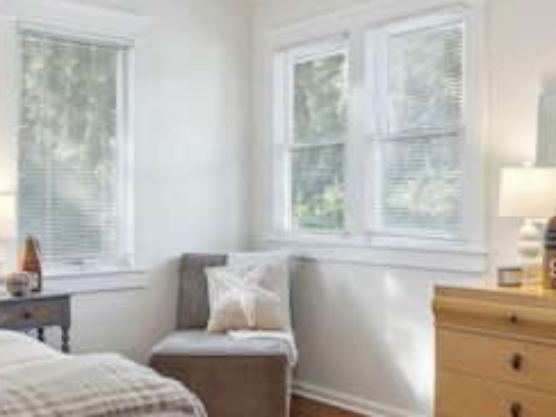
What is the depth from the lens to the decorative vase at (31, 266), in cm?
363.1
